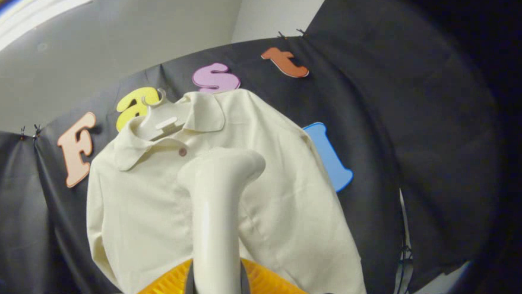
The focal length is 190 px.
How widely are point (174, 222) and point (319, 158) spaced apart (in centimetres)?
29.0

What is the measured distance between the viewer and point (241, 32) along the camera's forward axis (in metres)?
2.043

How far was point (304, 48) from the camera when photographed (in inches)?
40.74

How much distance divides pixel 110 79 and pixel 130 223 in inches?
92.15

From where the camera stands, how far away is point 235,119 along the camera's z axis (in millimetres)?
377

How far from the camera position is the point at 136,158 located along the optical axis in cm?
28.8

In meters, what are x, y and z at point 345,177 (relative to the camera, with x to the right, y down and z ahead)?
(0.330, 0.119, 0.694)

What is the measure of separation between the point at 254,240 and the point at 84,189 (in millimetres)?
713

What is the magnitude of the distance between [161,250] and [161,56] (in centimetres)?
249.3

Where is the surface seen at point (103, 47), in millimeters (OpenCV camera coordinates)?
(-1498, -1333, 1264)

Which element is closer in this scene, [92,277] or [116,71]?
[92,277]

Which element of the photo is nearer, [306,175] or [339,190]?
[306,175]

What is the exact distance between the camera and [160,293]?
0.064 metres

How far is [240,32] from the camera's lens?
205.4 centimetres

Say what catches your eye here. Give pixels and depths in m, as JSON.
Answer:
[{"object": "hanging shirt", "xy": [296, 204], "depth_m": 0.304}]

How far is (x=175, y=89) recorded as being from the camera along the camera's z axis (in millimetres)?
777

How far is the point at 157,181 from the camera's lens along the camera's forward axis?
0.925ft

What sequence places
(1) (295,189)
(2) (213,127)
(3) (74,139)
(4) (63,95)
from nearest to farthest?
(1) (295,189)
(2) (213,127)
(3) (74,139)
(4) (63,95)
